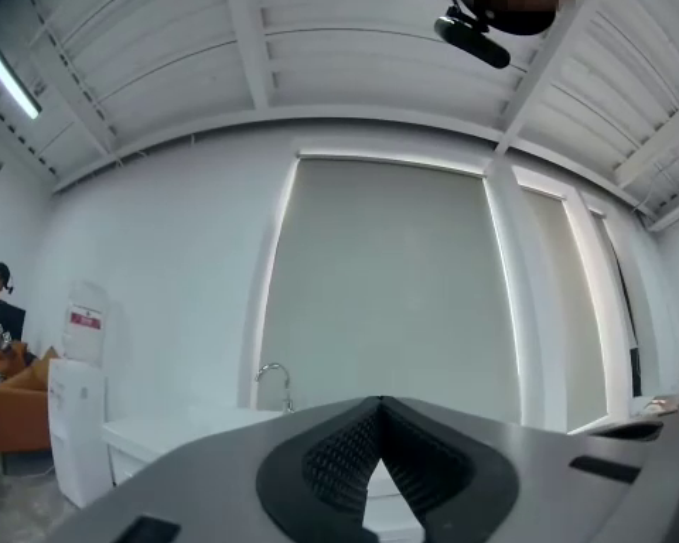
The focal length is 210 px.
At which pixel can you see a faucet, and how far away, in m?
=> [287, 402], 0.8m
